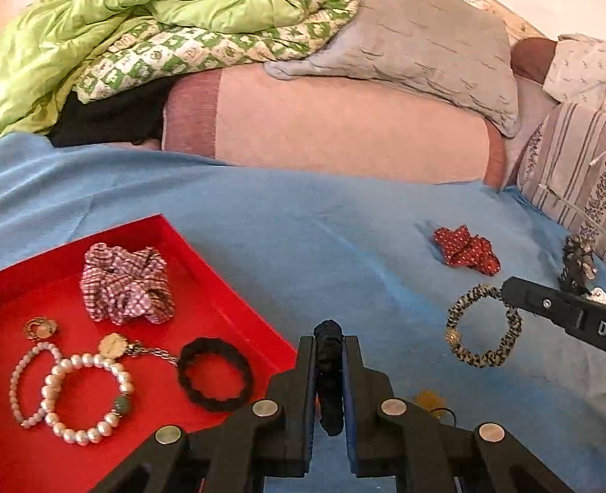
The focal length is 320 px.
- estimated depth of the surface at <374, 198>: 0.516 m
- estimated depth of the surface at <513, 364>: 0.251 m
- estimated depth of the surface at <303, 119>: 0.553 m
